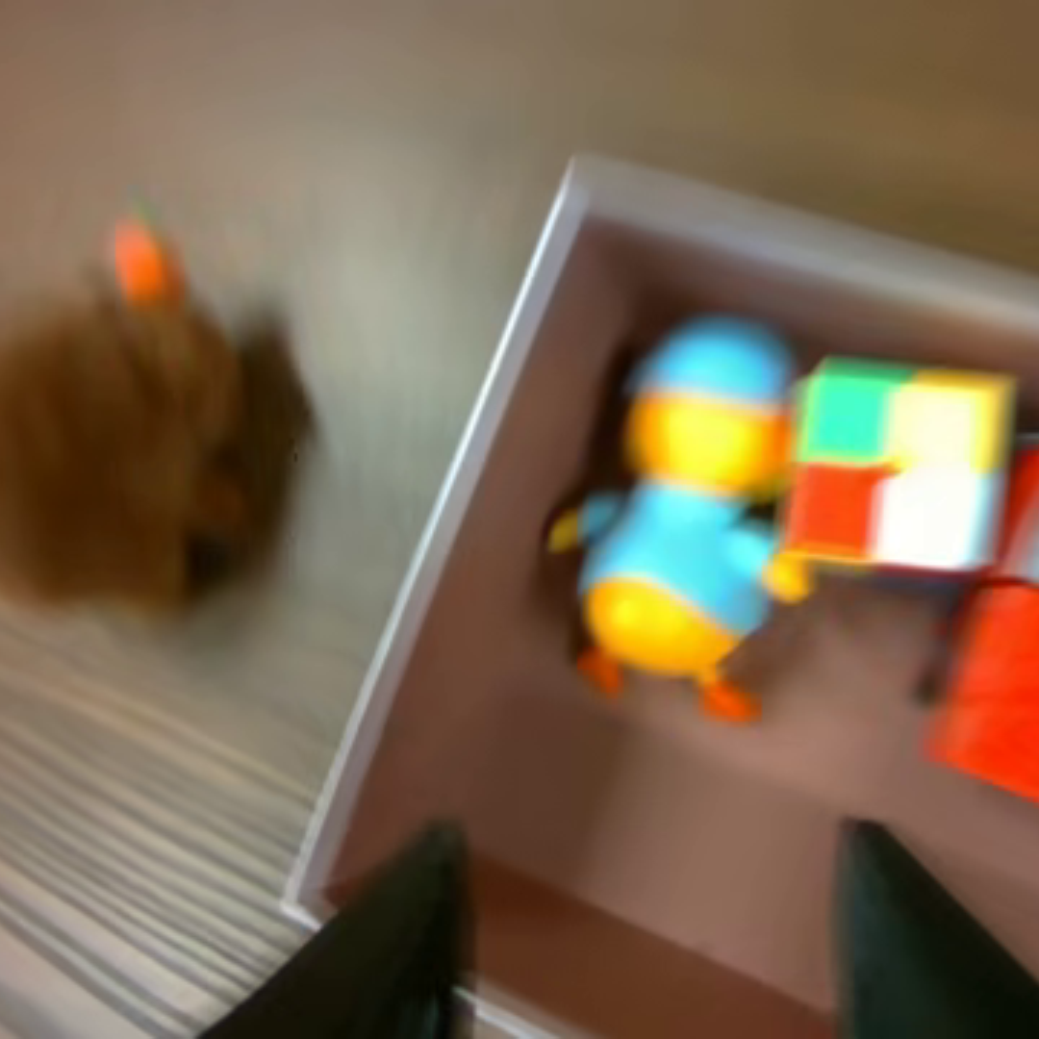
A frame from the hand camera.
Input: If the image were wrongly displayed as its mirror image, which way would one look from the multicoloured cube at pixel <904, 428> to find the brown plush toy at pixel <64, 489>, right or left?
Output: right
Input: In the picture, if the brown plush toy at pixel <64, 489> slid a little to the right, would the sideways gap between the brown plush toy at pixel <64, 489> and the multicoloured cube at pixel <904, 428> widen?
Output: no
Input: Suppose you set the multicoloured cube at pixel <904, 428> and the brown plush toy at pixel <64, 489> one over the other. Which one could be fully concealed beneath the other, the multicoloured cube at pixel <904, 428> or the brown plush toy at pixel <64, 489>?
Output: the multicoloured cube
